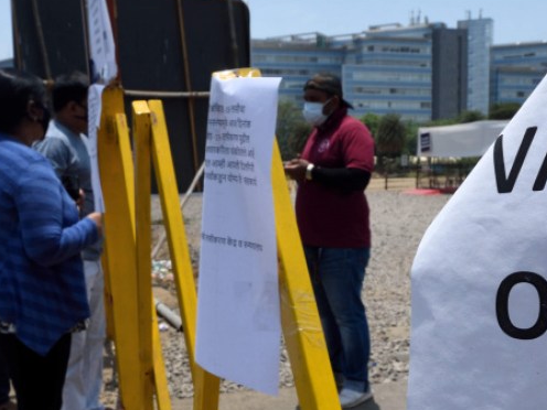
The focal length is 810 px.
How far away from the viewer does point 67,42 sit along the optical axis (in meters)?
5.39

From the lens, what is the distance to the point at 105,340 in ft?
15.1

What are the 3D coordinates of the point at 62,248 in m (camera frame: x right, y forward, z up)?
(-0.81, 3.08, -0.17)

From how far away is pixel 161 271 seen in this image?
9483 mm

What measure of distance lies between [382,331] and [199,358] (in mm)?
5407

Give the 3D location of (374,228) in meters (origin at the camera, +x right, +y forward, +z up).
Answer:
(2.21, 17.86, -0.56)

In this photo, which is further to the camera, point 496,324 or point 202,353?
point 202,353

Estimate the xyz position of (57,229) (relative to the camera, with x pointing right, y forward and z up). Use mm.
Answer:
(-831, 3103, -100)

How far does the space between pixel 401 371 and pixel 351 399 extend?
98 centimetres

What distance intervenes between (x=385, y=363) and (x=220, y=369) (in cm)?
442

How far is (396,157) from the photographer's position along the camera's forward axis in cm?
5666

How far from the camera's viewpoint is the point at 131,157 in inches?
104

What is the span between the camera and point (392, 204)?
27880 mm

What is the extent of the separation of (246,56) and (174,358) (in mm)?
2461

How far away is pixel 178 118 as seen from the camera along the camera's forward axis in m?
4.13

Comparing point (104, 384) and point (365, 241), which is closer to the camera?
point (365, 241)

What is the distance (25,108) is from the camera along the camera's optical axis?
3.31 metres

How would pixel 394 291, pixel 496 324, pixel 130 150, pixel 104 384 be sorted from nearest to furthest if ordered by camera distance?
pixel 496 324, pixel 130 150, pixel 104 384, pixel 394 291

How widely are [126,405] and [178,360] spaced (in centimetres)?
345

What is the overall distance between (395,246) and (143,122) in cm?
1219

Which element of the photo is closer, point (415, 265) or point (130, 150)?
point (415, 265)

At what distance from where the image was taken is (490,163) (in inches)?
37.9

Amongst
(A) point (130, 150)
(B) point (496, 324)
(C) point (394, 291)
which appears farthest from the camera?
(C) point (394, 291)
